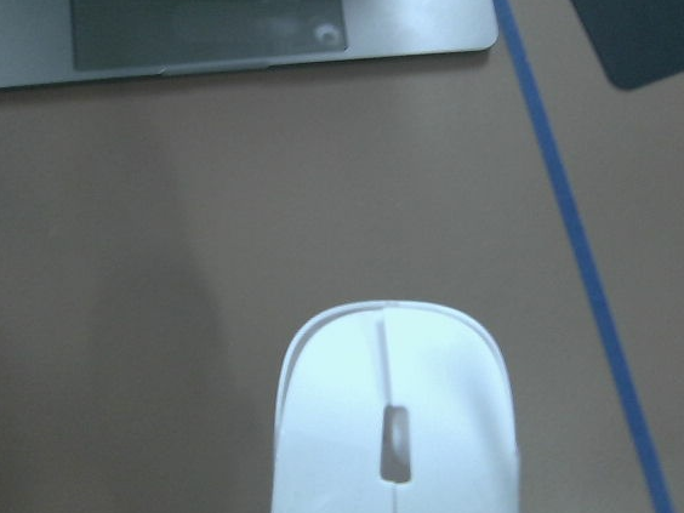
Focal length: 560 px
* **the spot at pixel (90, 55) observed depth:** 28cm.
* **the spot at pixel (254, 438) depth value:** 26cm.
* **est. distance the spot at pixel (448, 207) to the spot at pixel (228, 33):** 14cm.
* **viewer distance to the spot at pixel (448, 207):** 29cm.
* **the spot at pixel (439, 147) / the spot at pixel (254, 438) distance:** 17cm.
